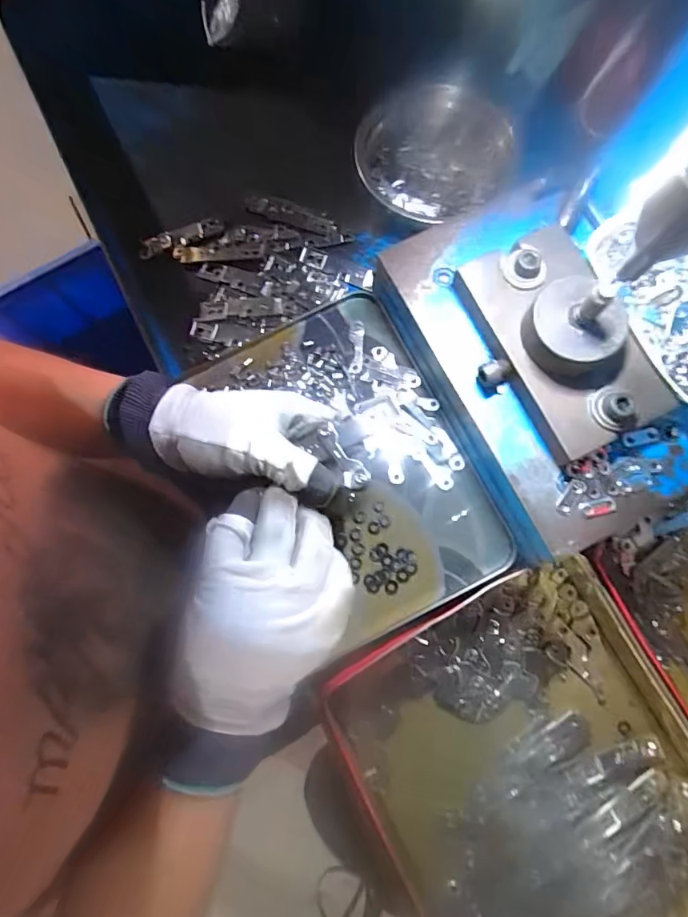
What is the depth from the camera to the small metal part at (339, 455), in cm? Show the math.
Edges: (319, 431), (365, 488)
Real span parallel to the image plane ≈ 4.6 cm
Span in the image = √((365 - 319)² + (488 - 431)²) = 73 px
Focal length ≈ 480 px
Depth = focal length × real span / span in the image = 480 × 4.6 / 73 = 30.2 cm
